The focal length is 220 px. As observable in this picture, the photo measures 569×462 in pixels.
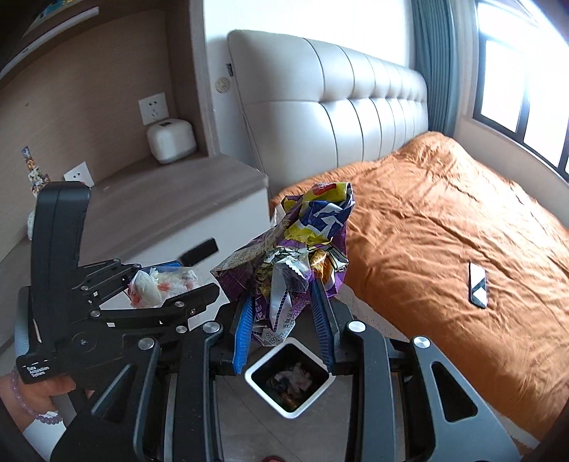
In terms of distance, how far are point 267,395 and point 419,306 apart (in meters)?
0.486

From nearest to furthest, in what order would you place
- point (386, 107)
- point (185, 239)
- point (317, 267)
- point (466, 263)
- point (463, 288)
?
1. point (317, 267)
2. point (185, 239)
3. point (463, 288)
4. point (466, 263)
5. point (386, 107)

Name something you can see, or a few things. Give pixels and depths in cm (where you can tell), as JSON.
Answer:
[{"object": "phone", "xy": [477, 290]}, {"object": "white nightstand", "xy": [171, 213], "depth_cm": 31.8}, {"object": "square white-rimmed trash bin", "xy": [290, 380], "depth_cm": 68.3}, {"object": "orange cover", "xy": [445, 227], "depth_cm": 65.2}]

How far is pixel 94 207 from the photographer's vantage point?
358mm

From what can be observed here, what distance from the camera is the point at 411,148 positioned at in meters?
1.121

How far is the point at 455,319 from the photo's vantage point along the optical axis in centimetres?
40.4

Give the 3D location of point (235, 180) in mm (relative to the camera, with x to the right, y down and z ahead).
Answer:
(-85, -96, 387)

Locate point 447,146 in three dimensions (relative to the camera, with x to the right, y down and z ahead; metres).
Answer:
(1.141, -0.593, 1.098)

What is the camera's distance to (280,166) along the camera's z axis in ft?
2.289

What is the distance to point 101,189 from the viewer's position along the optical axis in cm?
42.6

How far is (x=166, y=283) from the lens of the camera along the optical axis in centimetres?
15.8

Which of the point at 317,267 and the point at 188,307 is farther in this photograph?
the point at 188,307

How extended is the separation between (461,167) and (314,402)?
4.999ft

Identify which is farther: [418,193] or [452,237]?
[418,193]

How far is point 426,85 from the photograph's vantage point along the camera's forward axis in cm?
125.8

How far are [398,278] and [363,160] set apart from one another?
2.014ft

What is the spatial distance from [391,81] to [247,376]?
4.908ft

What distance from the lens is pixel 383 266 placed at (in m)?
0.558
